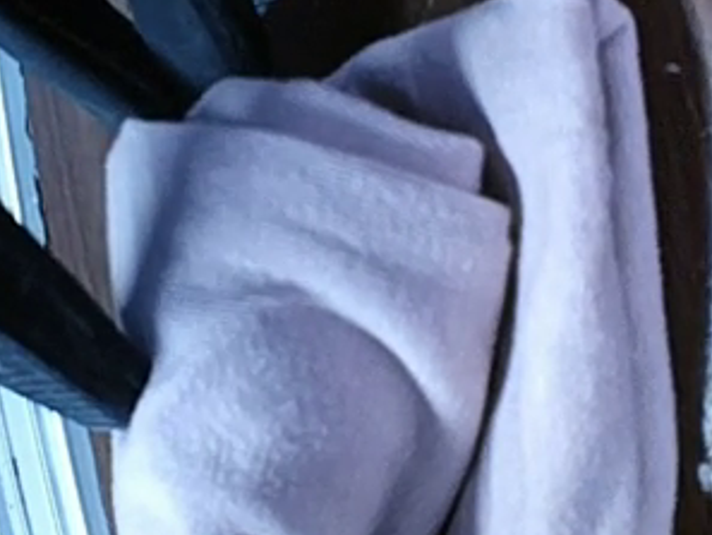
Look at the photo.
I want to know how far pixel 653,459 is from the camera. Around 7.3 cm.
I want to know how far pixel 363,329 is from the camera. Around 7.9 cm.
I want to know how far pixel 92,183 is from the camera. Around 15.1 cm.
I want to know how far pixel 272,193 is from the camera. Around 8.3 cm.
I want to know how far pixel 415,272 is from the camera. Around 7.8 cm.
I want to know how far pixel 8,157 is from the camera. Around 18.3 cm.
